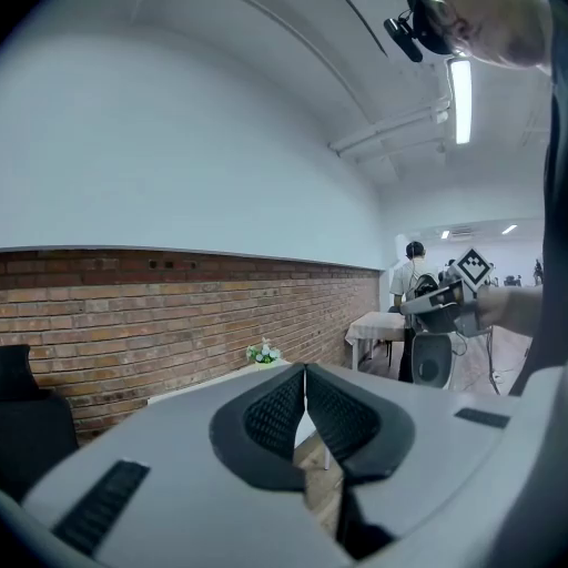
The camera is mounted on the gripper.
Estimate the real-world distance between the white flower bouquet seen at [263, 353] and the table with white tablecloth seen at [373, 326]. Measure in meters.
1.358 metres.
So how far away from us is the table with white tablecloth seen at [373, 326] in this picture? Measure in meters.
1.733 metres.
